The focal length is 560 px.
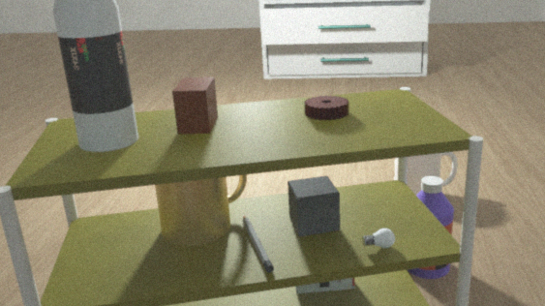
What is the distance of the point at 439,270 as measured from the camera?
803 mm

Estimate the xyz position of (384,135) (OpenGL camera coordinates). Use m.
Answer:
(0.118, 0.019, -0.579)

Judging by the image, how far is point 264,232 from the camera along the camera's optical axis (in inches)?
26.47

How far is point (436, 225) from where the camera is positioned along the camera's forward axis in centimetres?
66.4

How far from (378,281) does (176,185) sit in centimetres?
33.8

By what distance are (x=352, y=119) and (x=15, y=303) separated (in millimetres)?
556

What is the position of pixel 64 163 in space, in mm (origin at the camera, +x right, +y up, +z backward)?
(-201, -10, -555)

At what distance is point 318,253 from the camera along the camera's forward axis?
623 millimetres

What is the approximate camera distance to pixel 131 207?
108.4 centimetres

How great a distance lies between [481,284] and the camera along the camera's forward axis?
78.7 centimetres

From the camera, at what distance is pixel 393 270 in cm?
59.9

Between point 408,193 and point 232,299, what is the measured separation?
282 mm

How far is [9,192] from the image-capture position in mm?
503

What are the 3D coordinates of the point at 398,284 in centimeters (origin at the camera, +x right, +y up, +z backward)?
(17.8, -18.6, -78.1)

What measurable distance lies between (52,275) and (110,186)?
167 millimetres

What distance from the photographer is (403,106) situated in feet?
2.194
